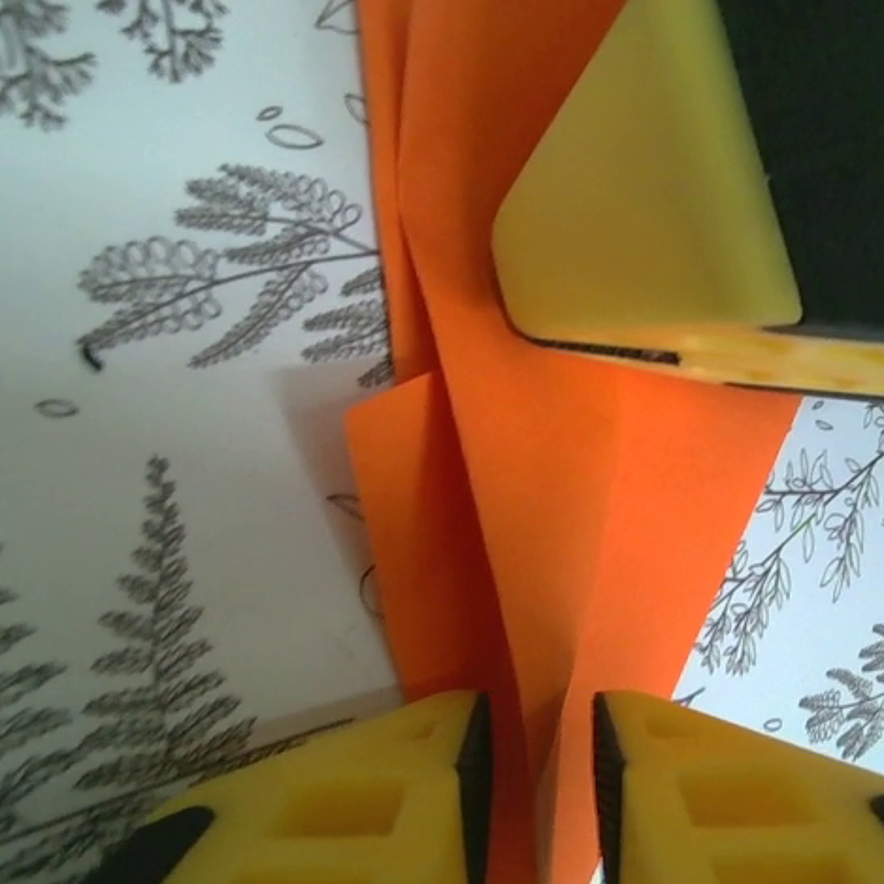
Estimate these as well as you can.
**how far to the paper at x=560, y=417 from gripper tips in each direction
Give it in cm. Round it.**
right: 0 cm, up: 3 cm and forward: 2 cm

